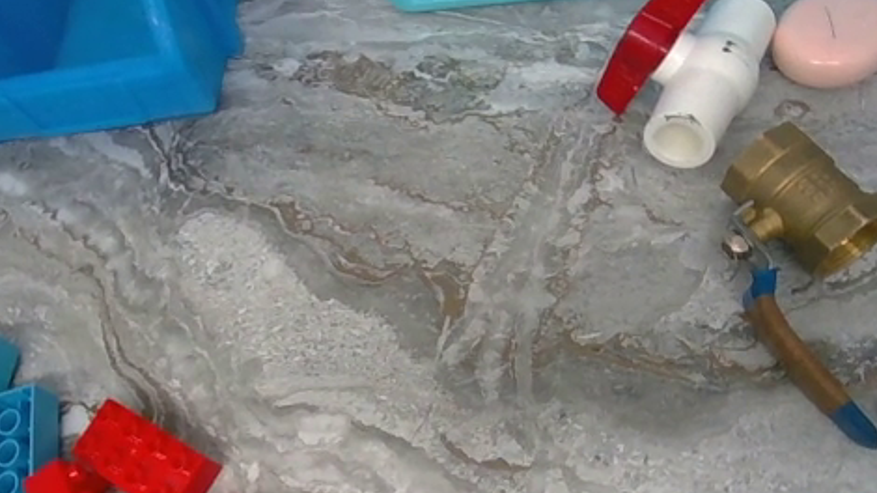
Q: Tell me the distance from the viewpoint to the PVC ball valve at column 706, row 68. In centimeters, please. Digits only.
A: 30.8
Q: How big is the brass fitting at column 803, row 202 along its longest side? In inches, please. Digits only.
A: 2.5
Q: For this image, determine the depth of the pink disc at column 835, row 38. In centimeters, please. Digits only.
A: 31.8
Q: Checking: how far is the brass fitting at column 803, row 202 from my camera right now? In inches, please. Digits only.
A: 11.0
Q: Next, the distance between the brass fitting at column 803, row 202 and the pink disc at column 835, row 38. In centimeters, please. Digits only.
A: 9.6
